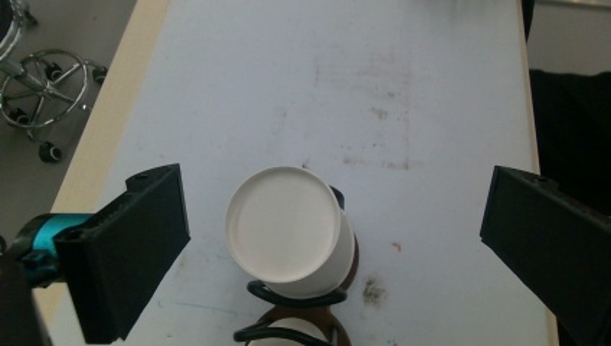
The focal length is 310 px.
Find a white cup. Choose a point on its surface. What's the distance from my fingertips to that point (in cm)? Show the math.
Where the fingertips would meet: at (333, 190), depth ≈ 11.2 cm
White cup: at (287, 227), depth ≈ 14.9 cm
Forward = object depth - fingertip depth = 14.9 - 11.2 = 3.7 cm
Right of the fingertips ≈ -1.9 cm
Down from the fingertips ≈ 2.0 cm
Total distance = √(forward² + right² + down²) = √(3.7² + (-1.9)² + 2.0²) = 4.6 cm
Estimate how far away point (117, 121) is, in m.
0.418
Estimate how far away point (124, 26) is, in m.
1.326
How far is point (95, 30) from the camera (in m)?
1.335
